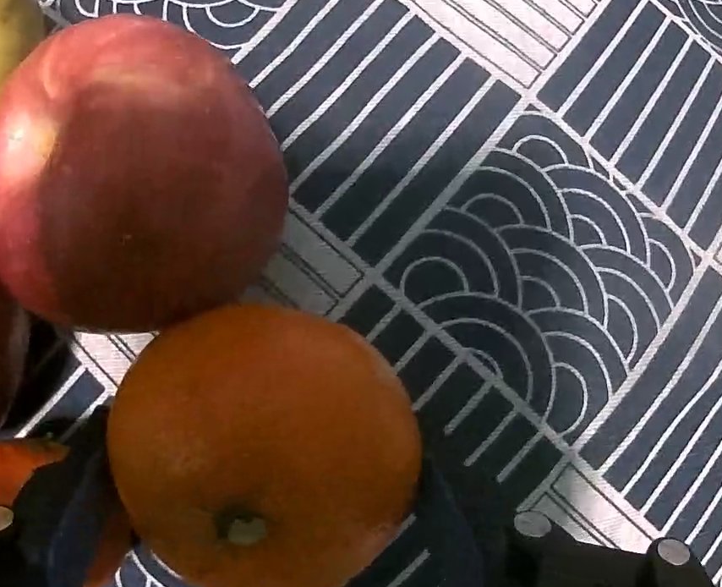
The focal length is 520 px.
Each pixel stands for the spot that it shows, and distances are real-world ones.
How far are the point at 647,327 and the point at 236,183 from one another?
11.5 centimetres

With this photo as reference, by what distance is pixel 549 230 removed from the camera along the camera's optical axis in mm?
138

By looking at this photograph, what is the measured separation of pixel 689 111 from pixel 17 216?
0.190 metres

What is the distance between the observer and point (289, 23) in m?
0.141

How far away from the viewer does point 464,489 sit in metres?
0.089

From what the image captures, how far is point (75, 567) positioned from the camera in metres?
0.069

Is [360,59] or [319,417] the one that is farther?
[360,59]

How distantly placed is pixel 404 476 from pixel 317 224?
0.235 feet

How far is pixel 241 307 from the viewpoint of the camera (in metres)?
0.096

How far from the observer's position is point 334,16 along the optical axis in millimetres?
141

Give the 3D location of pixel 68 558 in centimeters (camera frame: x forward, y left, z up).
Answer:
(6.7, 4.5, -4.4)

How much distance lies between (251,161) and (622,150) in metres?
0.113

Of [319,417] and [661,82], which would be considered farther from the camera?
[661,82]

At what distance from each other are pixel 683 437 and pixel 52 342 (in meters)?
0.185

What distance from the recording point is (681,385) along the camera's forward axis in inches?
5.02

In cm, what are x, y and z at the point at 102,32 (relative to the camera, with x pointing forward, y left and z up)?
(8.3, 4.8, 5.1)

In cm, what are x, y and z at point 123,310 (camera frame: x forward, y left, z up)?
(9.0, 4.4, -0.3)

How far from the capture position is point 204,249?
89 mm

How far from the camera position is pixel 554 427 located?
128mm

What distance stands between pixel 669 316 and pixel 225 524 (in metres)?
0.127

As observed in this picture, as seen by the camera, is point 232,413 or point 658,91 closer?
point 232,413
